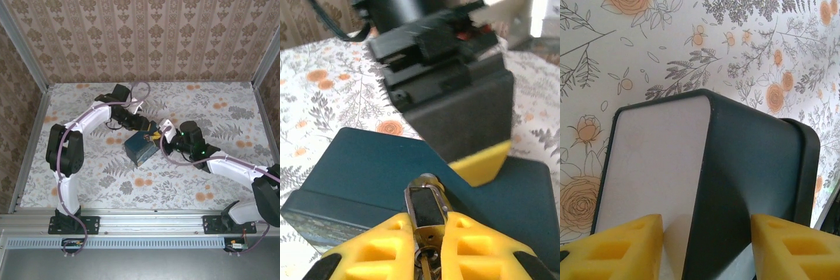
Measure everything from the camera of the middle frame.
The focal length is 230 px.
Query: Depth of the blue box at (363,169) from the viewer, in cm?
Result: 15.6 centimetres
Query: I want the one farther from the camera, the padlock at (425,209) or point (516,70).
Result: point (516,70)
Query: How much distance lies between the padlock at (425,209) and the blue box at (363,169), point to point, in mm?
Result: 71 millimetres
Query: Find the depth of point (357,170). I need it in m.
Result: 0.155 metres
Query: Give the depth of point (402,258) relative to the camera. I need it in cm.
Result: 6.1 centimetres
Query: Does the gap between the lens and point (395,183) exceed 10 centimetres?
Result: yes
